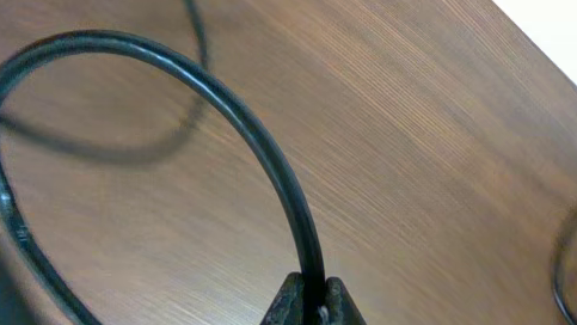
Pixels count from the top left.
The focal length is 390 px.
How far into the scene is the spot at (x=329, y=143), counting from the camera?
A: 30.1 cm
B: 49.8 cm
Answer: A
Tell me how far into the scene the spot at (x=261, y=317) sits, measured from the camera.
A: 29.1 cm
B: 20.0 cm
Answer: A
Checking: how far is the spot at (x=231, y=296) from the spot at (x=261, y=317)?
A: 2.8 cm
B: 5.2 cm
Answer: A
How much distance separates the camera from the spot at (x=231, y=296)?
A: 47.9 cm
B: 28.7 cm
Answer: B
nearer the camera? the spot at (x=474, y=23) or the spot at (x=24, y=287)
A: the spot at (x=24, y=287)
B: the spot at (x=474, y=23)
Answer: A
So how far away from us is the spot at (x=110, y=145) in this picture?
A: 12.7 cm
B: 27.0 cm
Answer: B
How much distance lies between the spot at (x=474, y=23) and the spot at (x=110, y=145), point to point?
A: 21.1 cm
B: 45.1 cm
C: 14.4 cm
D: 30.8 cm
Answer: D
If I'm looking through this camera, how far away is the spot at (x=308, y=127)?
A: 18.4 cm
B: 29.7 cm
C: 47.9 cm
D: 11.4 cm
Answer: B
